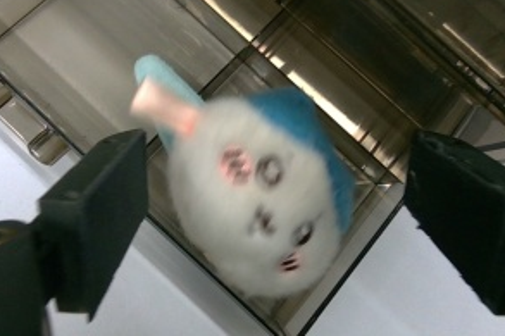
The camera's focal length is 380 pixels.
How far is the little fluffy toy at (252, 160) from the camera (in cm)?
10.0
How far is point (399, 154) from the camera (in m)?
0.151
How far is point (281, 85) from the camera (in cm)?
15.1
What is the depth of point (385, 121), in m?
0.152
